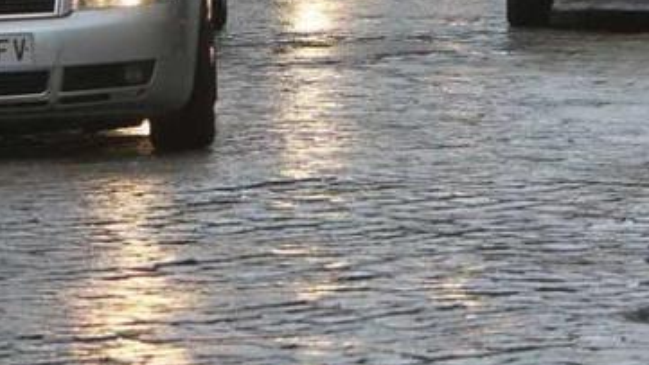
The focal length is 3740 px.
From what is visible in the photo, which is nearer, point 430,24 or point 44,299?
point 44,299

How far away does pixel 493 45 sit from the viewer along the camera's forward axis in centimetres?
1920

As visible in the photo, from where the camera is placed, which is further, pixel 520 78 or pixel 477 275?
pixel 520 78

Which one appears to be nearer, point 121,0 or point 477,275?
point 477,275

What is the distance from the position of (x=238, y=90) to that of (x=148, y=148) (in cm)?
257

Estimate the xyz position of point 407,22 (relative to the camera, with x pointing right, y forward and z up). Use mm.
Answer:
(467, 21141, 904)

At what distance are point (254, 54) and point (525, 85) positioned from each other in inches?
95.2

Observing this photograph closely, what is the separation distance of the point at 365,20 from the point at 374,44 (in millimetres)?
1897

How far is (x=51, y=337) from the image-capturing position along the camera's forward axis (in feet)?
30.3

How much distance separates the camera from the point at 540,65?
17.9m

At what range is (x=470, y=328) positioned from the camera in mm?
9359

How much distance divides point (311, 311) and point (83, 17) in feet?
12.8

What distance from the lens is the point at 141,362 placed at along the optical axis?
8818 mm

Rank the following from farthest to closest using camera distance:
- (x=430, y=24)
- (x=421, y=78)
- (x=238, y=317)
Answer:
(x=430, y=24) > (x=421, y=78) > (x=238, y=317)

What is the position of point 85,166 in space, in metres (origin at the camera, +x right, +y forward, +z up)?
(-0.85, 13.36, 0.06)

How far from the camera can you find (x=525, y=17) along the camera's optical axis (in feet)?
67.2

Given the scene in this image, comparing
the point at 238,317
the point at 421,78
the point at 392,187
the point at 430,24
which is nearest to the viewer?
the point at 238,317

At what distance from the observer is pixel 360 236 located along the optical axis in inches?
441

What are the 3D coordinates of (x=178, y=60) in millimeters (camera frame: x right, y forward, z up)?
(-526, 13500, 441)

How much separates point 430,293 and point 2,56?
3.65 metres

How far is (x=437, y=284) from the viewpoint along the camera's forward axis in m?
10.1

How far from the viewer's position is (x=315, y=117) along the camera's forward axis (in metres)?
15.2

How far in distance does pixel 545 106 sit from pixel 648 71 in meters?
1.99
